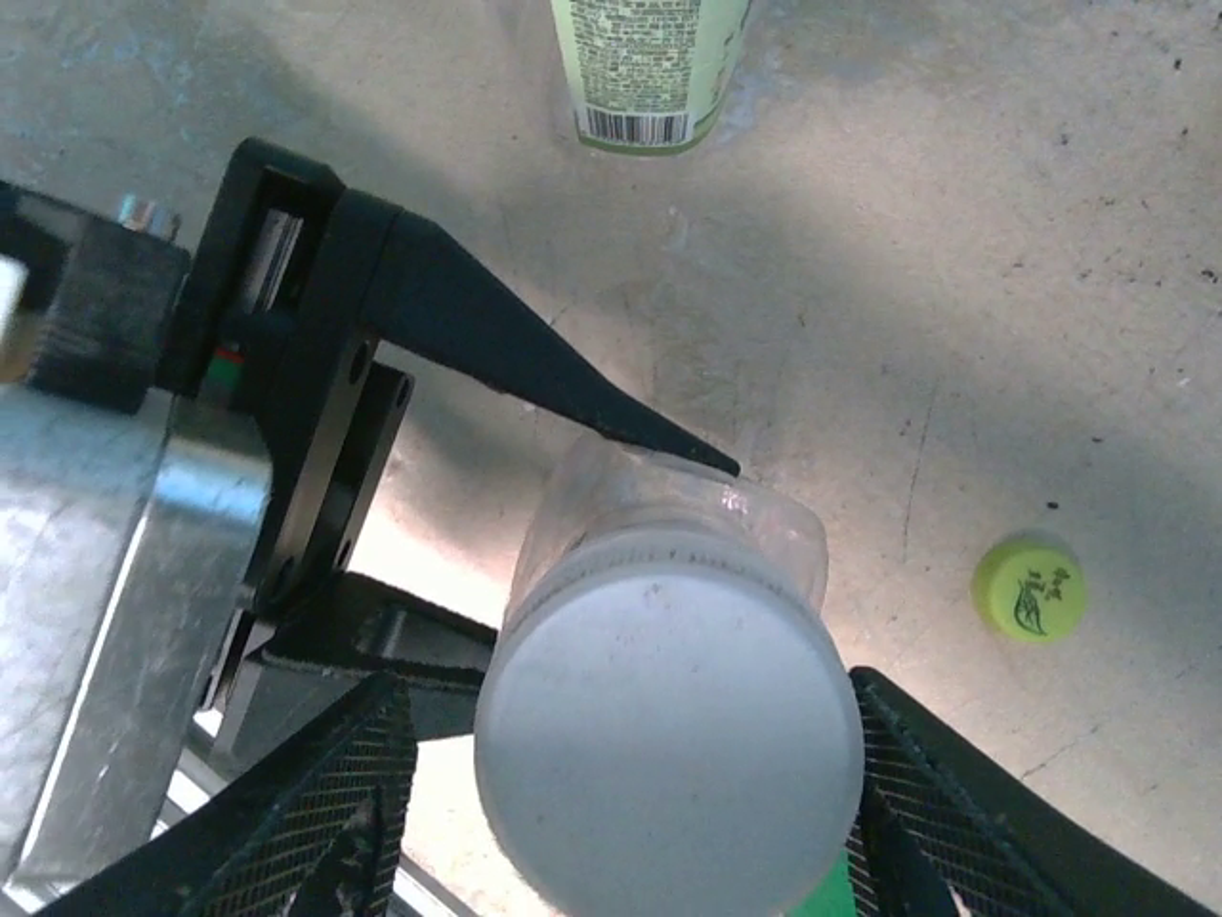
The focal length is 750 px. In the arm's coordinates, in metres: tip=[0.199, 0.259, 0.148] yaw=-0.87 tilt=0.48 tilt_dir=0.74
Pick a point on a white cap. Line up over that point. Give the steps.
White cap: at (659, 736)
Spot straight below the gripper: (622, 709)
Gap right in the image ≈ 0.004 m
Gap up in the image ≈ 0.005 m (as if seen from straight overhead; perspective puts the point's pixel below the landing spot)
Image right, in the arm's axes = (cos(yaw), sin(yaw)) = (cos(-0.87), sin(-0.87)) = (0.645, -0.764)
Image up, in the arm's axes = (-sin(yaw), cos(yaw)) = (0.764, 0.645)
Move = gap right * image right + gap up * image up = 0.004 * (0.645, -0.764) + 0.005 * (0.764, 0.645) = (0.006, 0.000) m
Goal = tip + move = (0.199, 0.259) + (0.006, 0.000) = (0.205, 0.259) m
Length of the move = sqrt(0.006^2 + 0.000^2) = 0.006 m
Lined up to begin with (within 0.02 m)? 0.006 < 0.02, so yes
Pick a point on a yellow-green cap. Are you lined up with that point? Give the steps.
Yellow-green cap: at (1030, 585)
Spot straight below the gripper: (622, 709)
Gap right in the image ≈ 0.119 m
Gap up in the image ≈ -0.008 m (as if seen from straight overhead; perspective puts the point's pixel above the landing spot)
Image right, in the arm's axes = (cos(yaw), sin(yaw)) = (cos(-0.87), sin(-0.87)) = (0.645, -0.764)
Image up, in the arm's axes = (-sin(yaw), cos(yaw)) = (0.764, 0.645)
Move = gap right * image right + gap up * image up = 0.119 * (0.645, -0.764) + (-0.008) * (0.764, 0.645) = (0.071, -0.096) m
Goal = tip + move = (0.199, 0.259) + (0.071, -0.096) = (0.270, 0.163) m
Length of the move = sqrt(0.071^2 + (-0.096)^2) = 0.119 m
Lined up (within 0.02 m)? 0.119 >= 0.02, so no
